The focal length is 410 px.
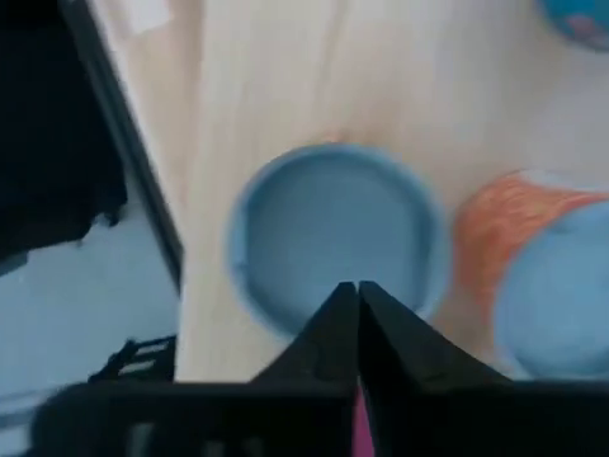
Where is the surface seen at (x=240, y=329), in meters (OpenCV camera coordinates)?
(-0.029, 0.046, 0.189)

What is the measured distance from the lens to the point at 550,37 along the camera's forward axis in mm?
144

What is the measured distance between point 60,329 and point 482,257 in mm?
1548

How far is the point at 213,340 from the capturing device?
192mm

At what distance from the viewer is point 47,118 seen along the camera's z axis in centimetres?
56.5

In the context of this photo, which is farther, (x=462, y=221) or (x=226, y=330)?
(x=226, y=330)

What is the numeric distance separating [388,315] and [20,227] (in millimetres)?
745

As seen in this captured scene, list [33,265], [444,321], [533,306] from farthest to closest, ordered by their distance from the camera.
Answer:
1. [33,265]
2. [444,321]
3. [533,306]

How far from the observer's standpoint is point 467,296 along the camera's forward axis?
0.17 metres

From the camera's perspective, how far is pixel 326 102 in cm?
15.9

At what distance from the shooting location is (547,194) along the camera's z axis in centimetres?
12.5

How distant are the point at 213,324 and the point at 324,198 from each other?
94 millimetres

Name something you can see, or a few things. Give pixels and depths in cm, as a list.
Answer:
- blue-topped round tin (336,239): 13.4 cm
- orange-labelled tin (585,286): 12.1 cm

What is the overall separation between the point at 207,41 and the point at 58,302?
1.45 metres

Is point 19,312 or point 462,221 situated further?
point 19,312

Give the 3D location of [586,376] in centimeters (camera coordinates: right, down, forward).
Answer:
(9.1, 4.8, 12.8)

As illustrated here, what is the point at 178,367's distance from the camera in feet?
0.65

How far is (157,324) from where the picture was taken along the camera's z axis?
4.313 ft
